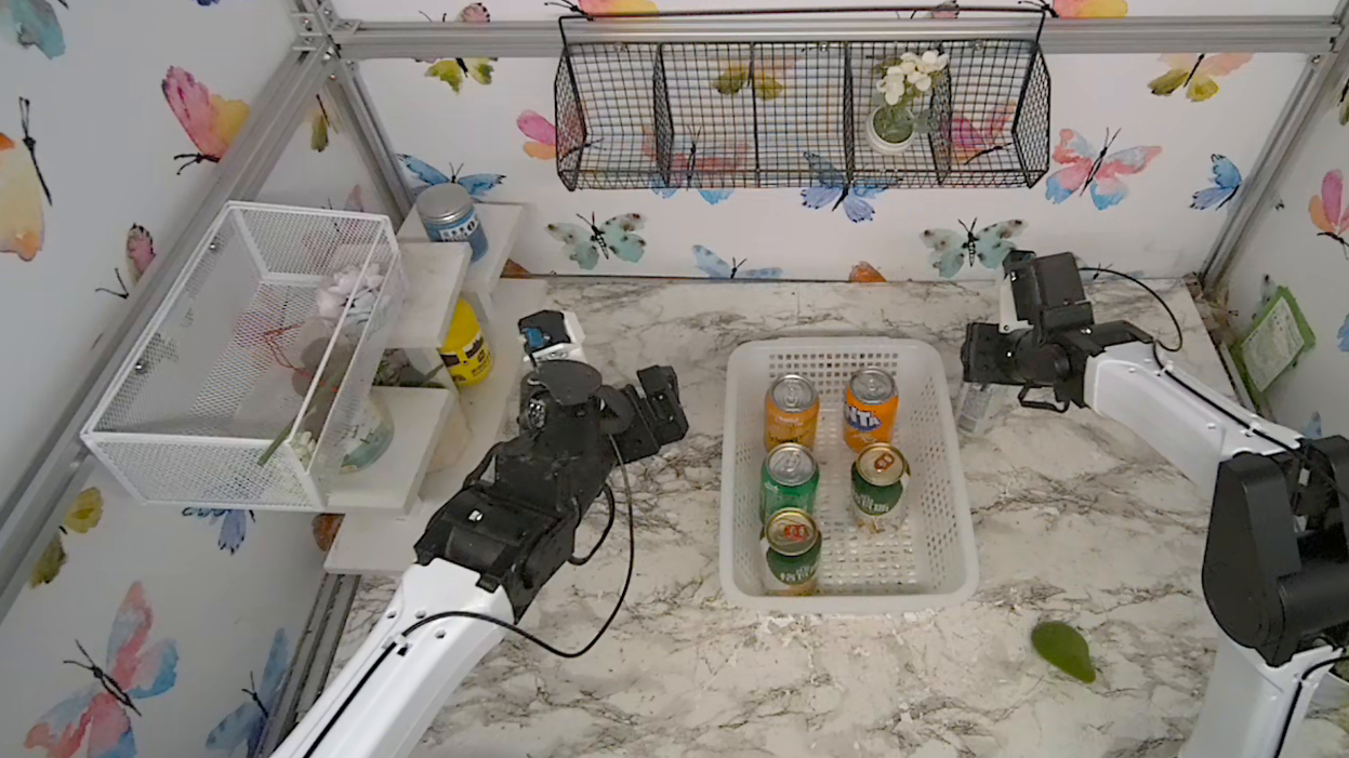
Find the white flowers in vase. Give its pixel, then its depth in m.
(890, 125), 0.974 m
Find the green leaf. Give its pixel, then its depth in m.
(1058, 639), 0.878 m
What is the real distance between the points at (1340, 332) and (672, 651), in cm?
87.9
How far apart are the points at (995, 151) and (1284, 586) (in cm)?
73.4
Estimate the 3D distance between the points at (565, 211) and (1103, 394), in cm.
80.4
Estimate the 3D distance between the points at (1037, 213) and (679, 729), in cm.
82.0
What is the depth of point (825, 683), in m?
0.86
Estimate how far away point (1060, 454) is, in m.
1.04
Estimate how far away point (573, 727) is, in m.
0.83
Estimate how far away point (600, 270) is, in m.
1.26
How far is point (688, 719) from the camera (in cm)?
84.0
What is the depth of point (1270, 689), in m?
0.56
